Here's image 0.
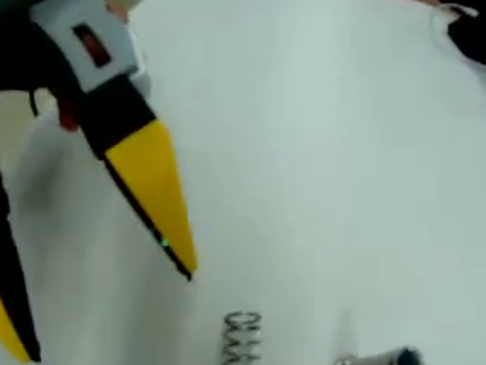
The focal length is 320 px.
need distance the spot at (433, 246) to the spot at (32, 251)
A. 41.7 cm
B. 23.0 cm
B
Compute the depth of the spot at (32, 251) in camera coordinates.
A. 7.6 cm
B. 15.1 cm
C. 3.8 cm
B
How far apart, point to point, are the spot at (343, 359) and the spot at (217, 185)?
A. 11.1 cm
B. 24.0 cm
A
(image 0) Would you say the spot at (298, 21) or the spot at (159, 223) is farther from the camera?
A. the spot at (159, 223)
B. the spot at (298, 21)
B
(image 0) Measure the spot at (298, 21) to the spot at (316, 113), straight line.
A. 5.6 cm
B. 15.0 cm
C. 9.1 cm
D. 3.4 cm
B
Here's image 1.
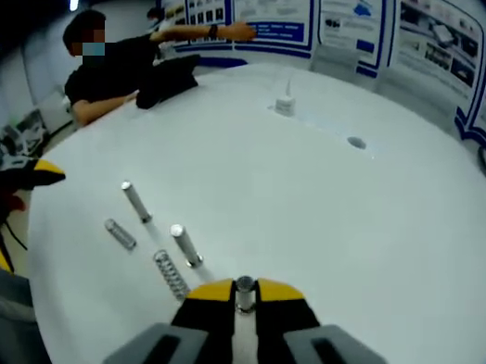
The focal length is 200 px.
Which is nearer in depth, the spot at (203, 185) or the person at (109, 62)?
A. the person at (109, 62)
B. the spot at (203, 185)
B
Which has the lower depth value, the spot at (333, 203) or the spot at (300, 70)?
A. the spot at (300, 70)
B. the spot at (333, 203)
B
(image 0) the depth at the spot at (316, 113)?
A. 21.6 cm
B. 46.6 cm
A
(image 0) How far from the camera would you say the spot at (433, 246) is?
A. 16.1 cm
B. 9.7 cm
A
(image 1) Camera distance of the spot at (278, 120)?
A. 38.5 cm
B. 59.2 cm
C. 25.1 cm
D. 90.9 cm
A
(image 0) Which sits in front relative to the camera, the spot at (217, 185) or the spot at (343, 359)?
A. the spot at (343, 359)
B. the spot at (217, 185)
A
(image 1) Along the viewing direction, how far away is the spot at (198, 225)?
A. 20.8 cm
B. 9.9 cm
A
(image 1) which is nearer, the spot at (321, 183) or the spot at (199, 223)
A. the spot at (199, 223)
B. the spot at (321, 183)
A
